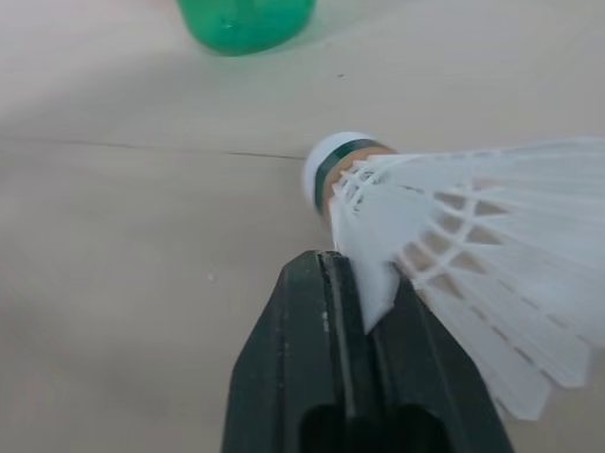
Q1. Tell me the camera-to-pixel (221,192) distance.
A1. 14.8 centimetres

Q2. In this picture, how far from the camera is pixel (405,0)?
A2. 21.4 centimetres

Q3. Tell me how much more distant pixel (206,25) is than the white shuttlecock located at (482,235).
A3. 9.6 centimetres

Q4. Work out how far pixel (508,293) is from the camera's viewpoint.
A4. 10.6 centimetres

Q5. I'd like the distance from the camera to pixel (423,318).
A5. 6.8 centimetres

